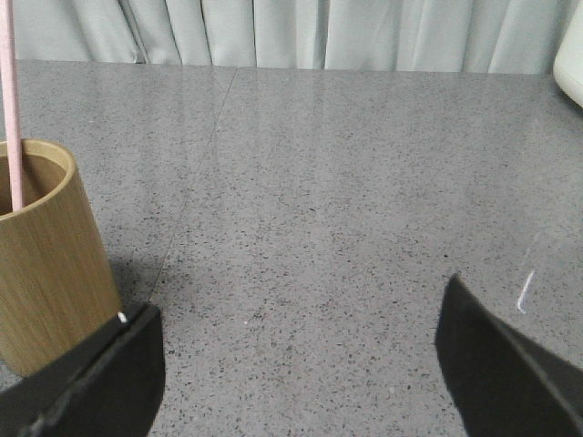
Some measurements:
The gripper needs to line up with the cup; what side-to-side move does that take (millimetres)? Count right as positive.
-134
Compute the distance along the gripper's forward axis from the finger tips to the cup. Measure in millimetres.
124
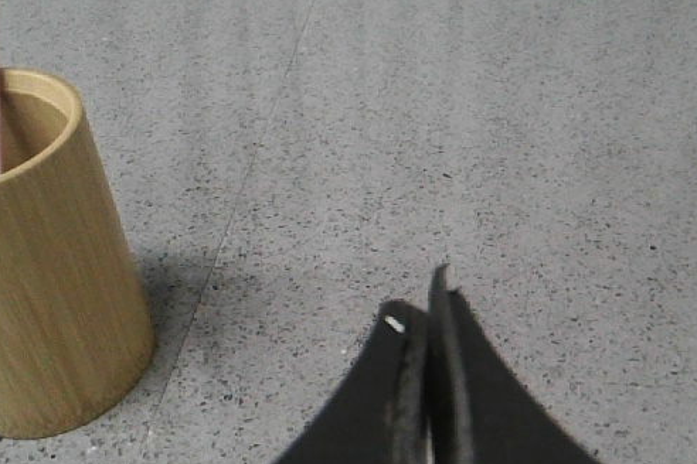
The gripper needs to line up with the cup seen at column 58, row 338; what side-to-side move does that take (millimetres)? Count right as positive.
-137
Compute the distance along the gripper's forward axis from the finger tips to the cup. Measure in millimetres.
126
